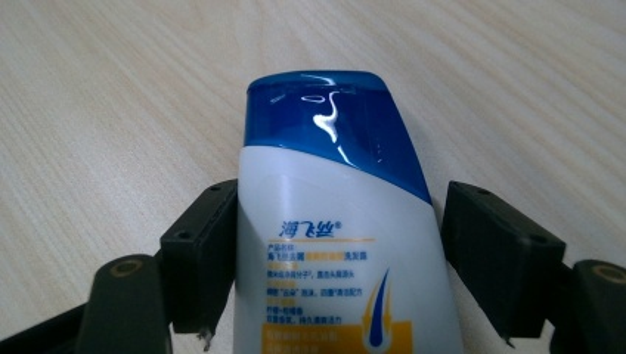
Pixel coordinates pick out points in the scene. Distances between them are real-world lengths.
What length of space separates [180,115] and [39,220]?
0.065 m

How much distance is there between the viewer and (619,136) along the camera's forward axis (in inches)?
4.38

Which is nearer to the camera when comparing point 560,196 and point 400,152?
point 400,152

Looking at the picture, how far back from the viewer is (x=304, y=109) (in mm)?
84

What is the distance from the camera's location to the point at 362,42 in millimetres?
124

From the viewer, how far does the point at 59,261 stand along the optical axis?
4.50 inches

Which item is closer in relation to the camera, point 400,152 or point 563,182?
point 400,152

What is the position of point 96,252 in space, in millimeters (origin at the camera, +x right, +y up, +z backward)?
(-77, -27, -114)

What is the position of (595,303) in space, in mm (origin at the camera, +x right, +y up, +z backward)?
(47, -21, -52)

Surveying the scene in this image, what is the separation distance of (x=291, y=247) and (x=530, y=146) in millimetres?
94

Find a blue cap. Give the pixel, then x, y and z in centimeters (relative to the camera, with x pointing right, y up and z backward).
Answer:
(331,127), at (0.5, 1.3, -8.2)

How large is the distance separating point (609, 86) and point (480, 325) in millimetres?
97

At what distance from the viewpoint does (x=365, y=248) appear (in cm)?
7.5

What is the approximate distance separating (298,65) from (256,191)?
0.223 ft

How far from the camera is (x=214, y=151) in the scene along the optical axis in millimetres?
119

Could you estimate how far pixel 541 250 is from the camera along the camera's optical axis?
0.202 feet

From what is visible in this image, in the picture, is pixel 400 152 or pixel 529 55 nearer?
pixel 400 152

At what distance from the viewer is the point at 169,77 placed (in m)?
0.125
